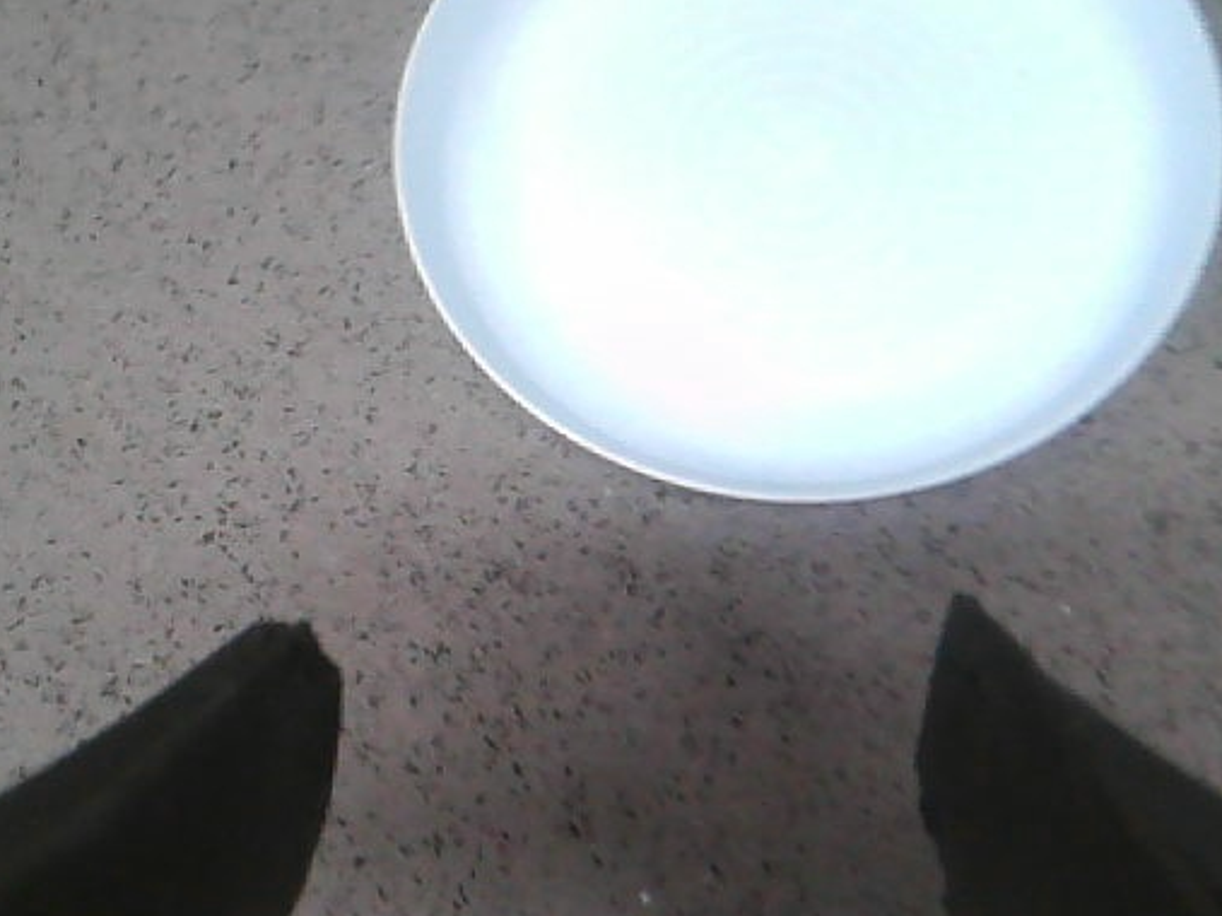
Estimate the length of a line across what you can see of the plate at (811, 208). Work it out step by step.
Physical size: about 17.8 cm
Edge pixels: (401, 209), (1220, 209)
Size in the image = 1220 - 401 = 819 px
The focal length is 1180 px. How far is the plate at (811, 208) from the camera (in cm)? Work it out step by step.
Depth = focal length * physical size / size in the image = 1180 * 17.8 / 819 = 25.6 cm
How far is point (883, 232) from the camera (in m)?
0.278
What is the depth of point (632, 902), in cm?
23.1
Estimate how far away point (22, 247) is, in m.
0.307
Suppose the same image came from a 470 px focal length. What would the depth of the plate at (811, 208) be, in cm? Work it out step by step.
Depth = focal length * physical size / size in the image = 470 * 17.8 / 819 = 10.2 cm
